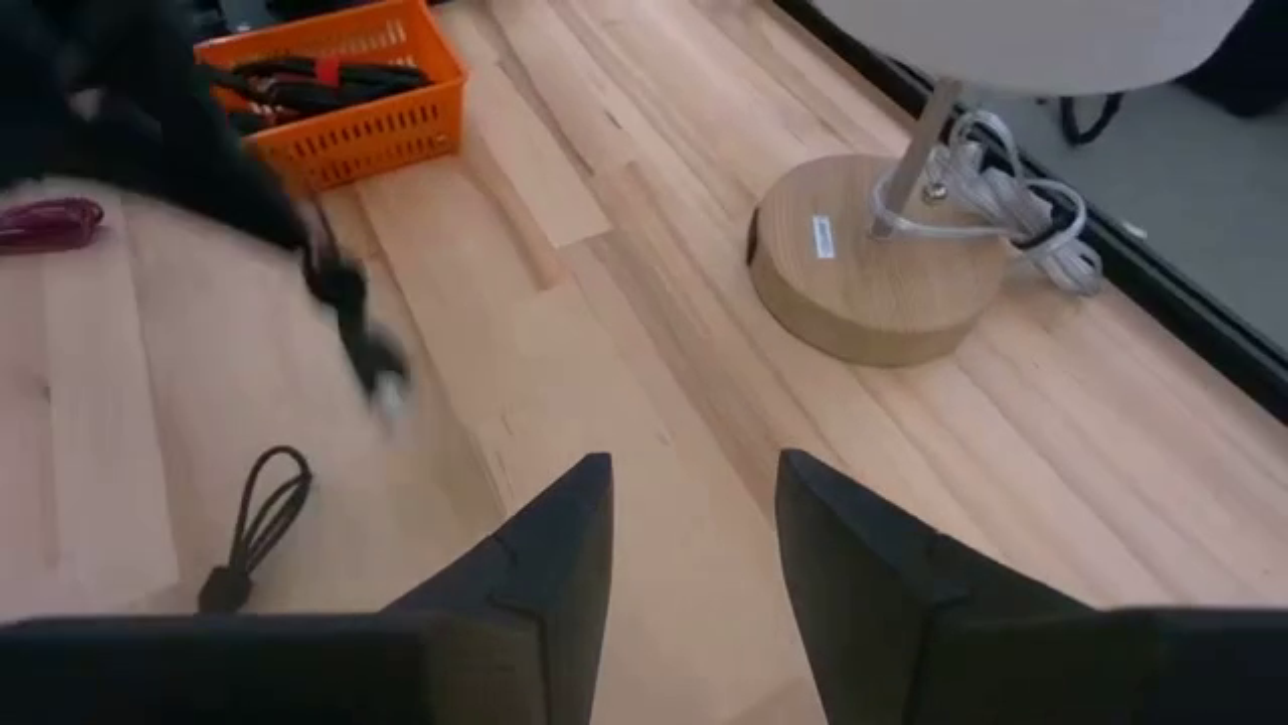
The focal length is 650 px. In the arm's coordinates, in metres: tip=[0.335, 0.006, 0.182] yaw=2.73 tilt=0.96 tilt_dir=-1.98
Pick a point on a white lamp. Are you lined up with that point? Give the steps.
White lamp: pixel (874, 291)
Going straight down, the gripper lands at: (664, 677)
Error right in the picture ≈ 0.115 m
Error up in the picture ≈ 0.184 m
Picture right, in the arm's axes = (cos(yaw), sin(yaw)) = (cos(2.73), sin(2.73)) = (-0.916, 0.400)
Picture up, in the arm's axes = (-sin(yaw), cos(yaw)) = (-0.400, -0.916)
Move = error right × picture right + error up × picture up = 0.115 × (-0.916, 0.400) + 0.184 × (-0.400, -0.916) = (-0.179, -0.123) m
Goal = tip + move = (0.335, 0.006) + (-0.179, -0.123) = (0.156, -0.117) m
Distance to move = √((-0.179)² + (-0.123)²) = 0.217 m
Lined up (within 0.02 m)? 0.217 ≥ 0.02, so no
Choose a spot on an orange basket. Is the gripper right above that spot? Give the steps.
Orange basket: pixel (347, 143)
Going straight down, the gripper lands at: (664, 677)
Error right in the picture ≈ -0.192 m
Error up in the picture ≈ 0.293 m
Picture right, in the arm's axes = (cos(yaw), sin(yaw)) = (cos(2.73), sin(2.73)) = (-0.916, 0.400)
Picture up, in the arm's axes = (-sin(yaw), cos(yaw)) = (-0.400, -0.916)
Move = error right × picture right + error up × picture up = -0.192 × (-0.916, 0.400) + 0.293 × (-0.400, -0.916) = (0.059, -0.345) m
Goal = tip + move = (0.335, 0.006) + (0.059, -0.345) = (0.394, -0.339) m
Distance to move = √(0.059² + (-0.345)²) = 0.350 m
Lined up (within 0.02 m)? 0.350 ≥ 0.02, so no
